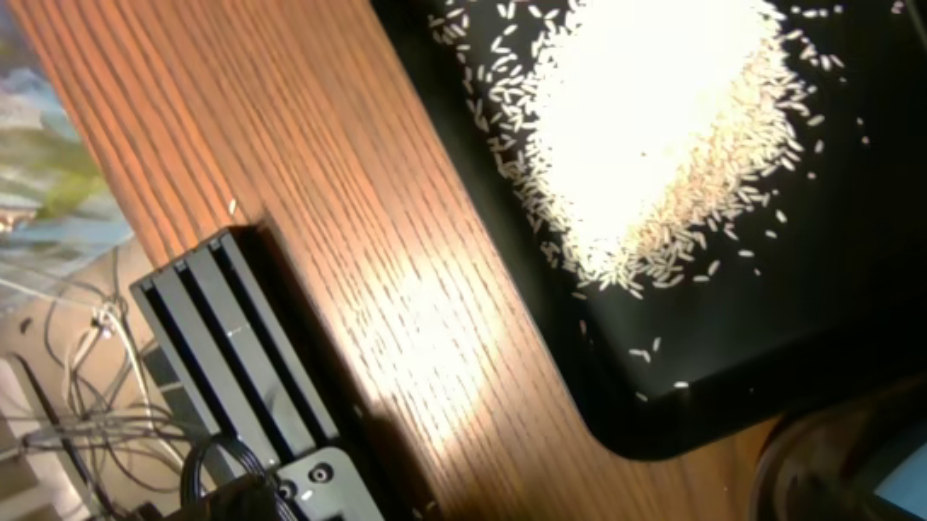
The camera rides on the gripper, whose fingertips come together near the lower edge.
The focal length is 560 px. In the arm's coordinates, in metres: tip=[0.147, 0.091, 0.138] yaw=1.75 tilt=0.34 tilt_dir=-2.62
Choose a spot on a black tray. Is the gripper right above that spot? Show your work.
Black tray: at (886, 264)
Where the gripper would land: (563, 352)
Gap right in the image ≈ 0.126 m
Gap up in the image ≈ 0.035 m
Image right, in the arm's axes = (cos(yaw), sin(yaw)) = (cos(1.75), sin(1.75)) = (-0.178, 0.984)
Image up, in the arm's axes = (-sin(yaw), cos(yaw)) = (-0.984, -0.178)
Move = gap right * image right + gap up * image up = 0.126 * (-0.178, 0.984) + 0.035 * (-0.984, -0.178) = (-0.057, 0.118) m
Target = tip + move = (0.147, 0.091) + (-0.057, 0.118) = (0.090, 0.209) m
Distance to move = sqrt((-0.057)^2 + 0.118^2) = 0.131 m
Lined up (within 0.02 m)? 0.131 >= 0.02, so no
